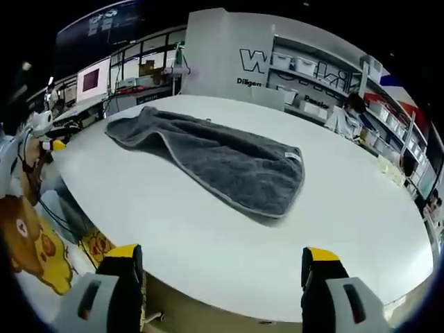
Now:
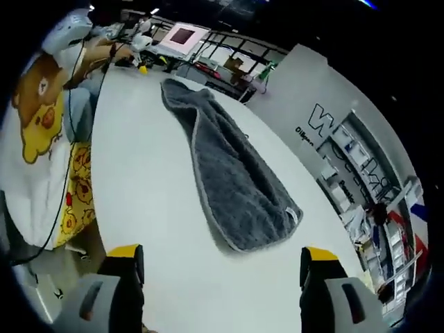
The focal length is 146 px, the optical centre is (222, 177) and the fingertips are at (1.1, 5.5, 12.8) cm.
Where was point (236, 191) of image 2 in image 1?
[242, 173]
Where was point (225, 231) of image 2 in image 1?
[261, 210]
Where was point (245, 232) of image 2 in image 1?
[274, 198]
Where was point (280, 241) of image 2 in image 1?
[301, 184]
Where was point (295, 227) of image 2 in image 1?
[302, 164]
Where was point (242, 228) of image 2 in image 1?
[269, 197]
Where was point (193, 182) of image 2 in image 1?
[206, 192]
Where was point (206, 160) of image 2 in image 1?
[200, 167]
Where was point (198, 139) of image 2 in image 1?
[179, 155]
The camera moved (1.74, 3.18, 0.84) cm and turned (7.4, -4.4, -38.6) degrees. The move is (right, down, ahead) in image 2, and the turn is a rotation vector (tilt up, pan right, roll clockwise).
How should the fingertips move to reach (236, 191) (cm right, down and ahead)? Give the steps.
In image 1: (242, 173)
Lens distortion: small
With the camera's turn undone = (242, 173) rotated by (-7.4, 4.4, 38.6) degrees = (245, 208)
Shift in y = 208 - 191 = 17 px
Pixels from centre = 208 - 177 = 31 px
Depth = (focal length * move down - pixels from centre * move ahead) / shift = (146 * 3.18 - 31 * 0.84) / 17 = (464.28 - 26.04) / 17 = 438.24 / 17 = 25.8 cm
Right of the camera = (x - centre x) * depth / focal length = (236 - 222) * 25.8 / 146 = 2.5 cm
Down from the camera = (y - centre y) * depth / focal length = (191 - 177) * 25.8 / 146 = 2.5 cm
From the fingertips = (right, down, depth) - fingertips = (2.5, 2.5, 25.8) - (1.1, 5.5, 12.8) = (1.4, -3.0, 13.0) cm
Is that point where the fingertips would close? no
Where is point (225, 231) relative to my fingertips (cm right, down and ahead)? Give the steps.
In image 1: (261, 210)
Lens distortion: small
With the camera's turn undone = (261, 210) rotated by (-7.4, 4.4, 38.6) degrees = (237, 252)
Shift in y = 252 - 231 = 21 px
Pixels from centre = 252 - 177 = 75 px
Depth = (focal length * move down - pixels from centre * move ahead) / shift = (146 * 3.18 - 75 * 0.84) / 21 = (464.28 - 63) / 21 = 401.28 / 21 = 19.1 cm
Right of the camera ≈ 0.3 cm
Down from the camera ≈ 7.4 cm
From the fingertips = (right, down, depth) - fingertips = (0.3, 7.4, 19.1) - (1.1, 5.5, 12.8) = (-0.8, 1.9, 6.3) cm
Is that point where the fingertips would close? no
